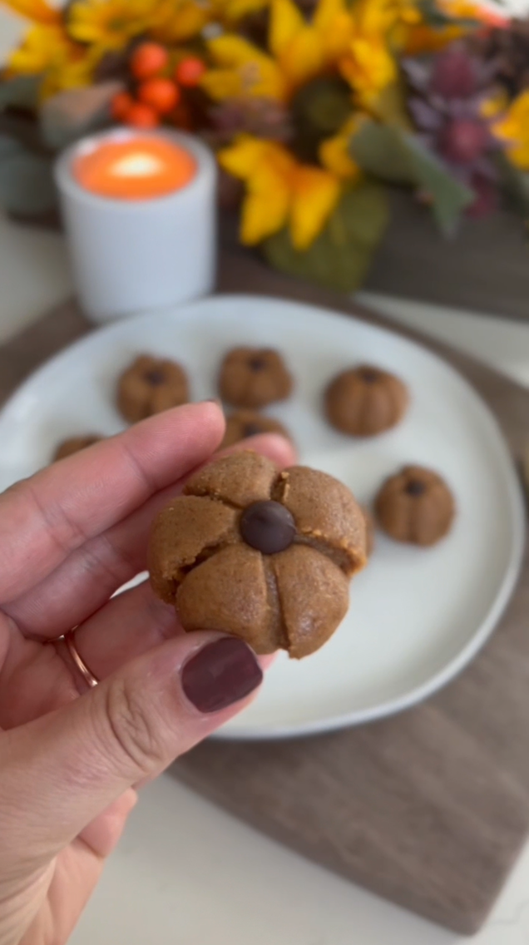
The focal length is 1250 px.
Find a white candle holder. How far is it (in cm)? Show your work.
Location: (140, 235)
Opposite edges: (100, 321), (185, 134)
Apparent span = sqrt((185 - 100)^2 + (321 - 134)^2) = 205 px
Actual span ≈ 10.4 cm
Depth = focal length * actual span / apparent span = 1250 * 10.4 / 205 = 63.4 cm
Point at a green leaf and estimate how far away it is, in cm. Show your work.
Location: (336, 242)
Opposite edges: (289, 274), (387, 207)
Apparent span = sqrt((387 - 289)^2 + (274 - 207)^2) = 119 px
Actual span ≈ 6.3 cm
Depth = focal length * actual span / apparent span = 1250 * 6.3 / 119 = 66.2 cm
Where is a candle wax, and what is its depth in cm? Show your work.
Location: (134, 168)
Opposite edges: (71, 171), (195, 165)
Apparent span = sqrt((195 - 71)^2 + (171 - 165)^2) = 124 px
Actual span ≈ 6.3 cm
Depth = focal length * actual span / apparent span = 1250 * 6.3 / 124 = 63.5 cm
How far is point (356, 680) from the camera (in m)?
0.52
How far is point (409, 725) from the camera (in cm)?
50.8
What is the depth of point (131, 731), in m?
0.40
